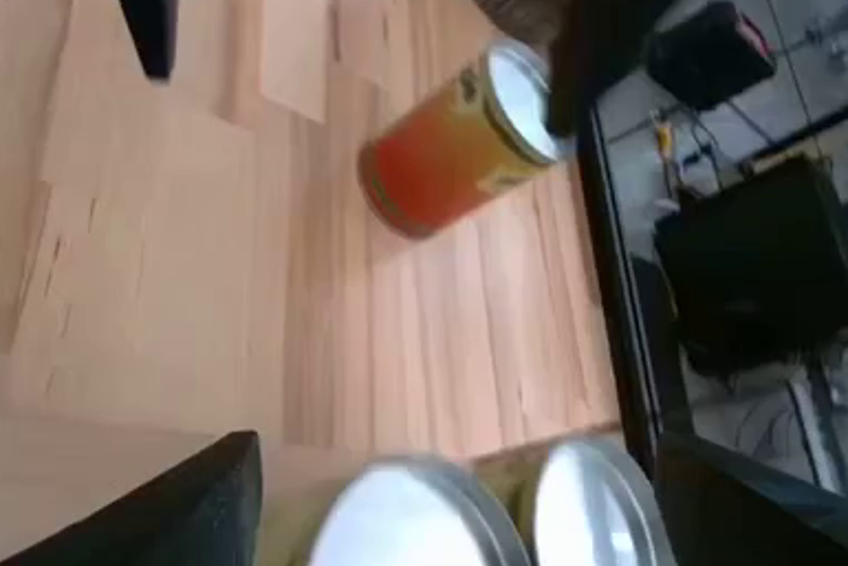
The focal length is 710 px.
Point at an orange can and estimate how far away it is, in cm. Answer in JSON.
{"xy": [468, 146], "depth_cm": 34.6}
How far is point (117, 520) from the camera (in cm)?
7.4
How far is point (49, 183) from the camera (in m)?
0.273
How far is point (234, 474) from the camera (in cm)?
8.9
